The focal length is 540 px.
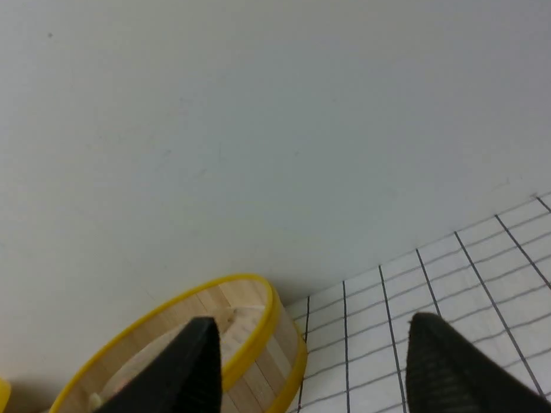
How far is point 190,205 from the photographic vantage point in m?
0.633

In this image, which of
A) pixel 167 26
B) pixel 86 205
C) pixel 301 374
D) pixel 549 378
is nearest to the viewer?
pixel 549 378

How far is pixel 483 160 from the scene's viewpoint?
574mm

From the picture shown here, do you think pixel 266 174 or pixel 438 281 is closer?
pixel 438 281

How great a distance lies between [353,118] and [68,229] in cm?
36.6

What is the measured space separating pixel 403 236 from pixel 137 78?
0.344 m

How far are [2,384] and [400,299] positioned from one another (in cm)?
49.2

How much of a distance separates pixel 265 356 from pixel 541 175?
35.3 centimetres

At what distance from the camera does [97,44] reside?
575mm

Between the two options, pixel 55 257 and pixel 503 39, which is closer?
pixel 503 39

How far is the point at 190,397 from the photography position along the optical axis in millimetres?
91

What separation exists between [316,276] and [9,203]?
0.378 meters

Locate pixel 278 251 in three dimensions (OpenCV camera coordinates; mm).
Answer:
(4, 54, 643)

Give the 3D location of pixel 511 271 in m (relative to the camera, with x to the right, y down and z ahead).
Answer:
(0.216, 0.060, 0.485)

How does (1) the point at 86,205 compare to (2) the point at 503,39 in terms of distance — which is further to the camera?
(1) the point at 86,205

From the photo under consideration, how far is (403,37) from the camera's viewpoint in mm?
538

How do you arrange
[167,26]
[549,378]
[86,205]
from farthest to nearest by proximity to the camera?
[86,205], [167,26], [549,378]

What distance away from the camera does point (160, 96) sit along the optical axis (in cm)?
58.9

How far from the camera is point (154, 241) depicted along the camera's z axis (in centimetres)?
65.6

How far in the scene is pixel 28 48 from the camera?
58.5 cm

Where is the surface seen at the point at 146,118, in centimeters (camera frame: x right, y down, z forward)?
(-14.2, -9.7, 59.9)

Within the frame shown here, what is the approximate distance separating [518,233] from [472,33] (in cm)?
20.5

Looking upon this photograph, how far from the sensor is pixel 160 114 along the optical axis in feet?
1.957
